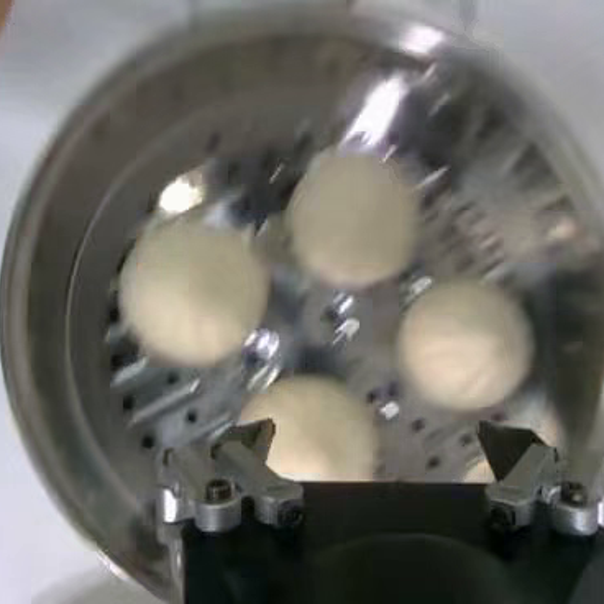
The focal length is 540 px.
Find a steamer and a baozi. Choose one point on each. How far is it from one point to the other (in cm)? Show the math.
Steamer: at (51, 294), depth ~ 24.9 cm
Baozi: at (355, 217), depth ~ 29.4 cm
Difference in the image plane ~ 14.8 cm
Depth difference = 29.4 - 24.9 = 4.5 cm
Straight-line distance = sqrt(difference in the image plane**2 + depth difference**2) = sqrt(14.8**2 + 4.5**2) = 15.5 cm
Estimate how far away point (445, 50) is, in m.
0.281
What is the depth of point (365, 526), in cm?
14.5
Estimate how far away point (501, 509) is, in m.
0.147
